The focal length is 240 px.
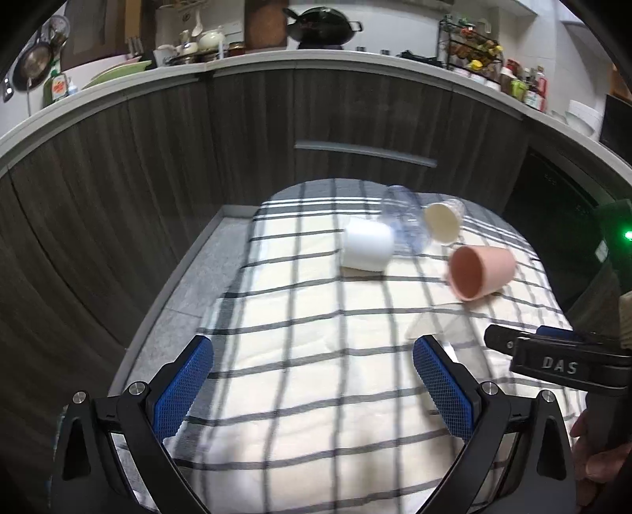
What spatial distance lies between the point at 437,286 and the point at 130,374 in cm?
91.1

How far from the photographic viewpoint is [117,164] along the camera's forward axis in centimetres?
44.4

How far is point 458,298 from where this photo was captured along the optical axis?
0.949 feet

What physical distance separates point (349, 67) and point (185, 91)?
0.594 metres

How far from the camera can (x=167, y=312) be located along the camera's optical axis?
2.617 ft

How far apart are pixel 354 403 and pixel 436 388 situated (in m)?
0.140

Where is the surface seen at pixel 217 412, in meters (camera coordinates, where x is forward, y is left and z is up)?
(0.185, 0.089, -0.134)

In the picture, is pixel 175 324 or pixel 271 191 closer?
pixel 175 324

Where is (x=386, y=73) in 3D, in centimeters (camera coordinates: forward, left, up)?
(61.7, -25.3, 68.4)

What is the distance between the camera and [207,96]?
750 millimetres

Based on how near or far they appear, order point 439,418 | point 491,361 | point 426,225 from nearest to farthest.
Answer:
point 439,418
point 491,361
point 426,225

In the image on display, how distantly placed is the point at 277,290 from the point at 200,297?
2.302 ft

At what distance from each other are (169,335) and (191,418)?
2.282ft

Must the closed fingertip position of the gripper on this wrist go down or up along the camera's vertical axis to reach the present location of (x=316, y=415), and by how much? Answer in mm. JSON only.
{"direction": "down", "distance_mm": 97}

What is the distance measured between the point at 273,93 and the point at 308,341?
0.898m

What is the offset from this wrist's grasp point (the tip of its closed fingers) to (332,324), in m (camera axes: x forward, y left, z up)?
(0.130, -0.021, -0.026)

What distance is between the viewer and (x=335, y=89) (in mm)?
701

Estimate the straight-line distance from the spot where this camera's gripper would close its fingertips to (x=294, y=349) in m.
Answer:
0.119

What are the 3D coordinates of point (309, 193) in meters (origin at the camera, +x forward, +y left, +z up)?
(0.466, 0.008, 0.149)

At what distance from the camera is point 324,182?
19.82 inches

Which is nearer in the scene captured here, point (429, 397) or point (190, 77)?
point (429, 397)

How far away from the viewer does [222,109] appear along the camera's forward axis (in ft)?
2.608

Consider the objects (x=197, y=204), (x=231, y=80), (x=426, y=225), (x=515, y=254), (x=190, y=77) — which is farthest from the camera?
(x=197, y=204)

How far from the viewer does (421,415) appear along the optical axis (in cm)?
18.5

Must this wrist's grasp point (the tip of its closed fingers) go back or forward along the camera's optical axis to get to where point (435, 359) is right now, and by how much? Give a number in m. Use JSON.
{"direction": "back", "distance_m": 0.045}

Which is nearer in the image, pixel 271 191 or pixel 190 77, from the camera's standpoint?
pixel 190 77

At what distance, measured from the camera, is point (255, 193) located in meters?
1.086
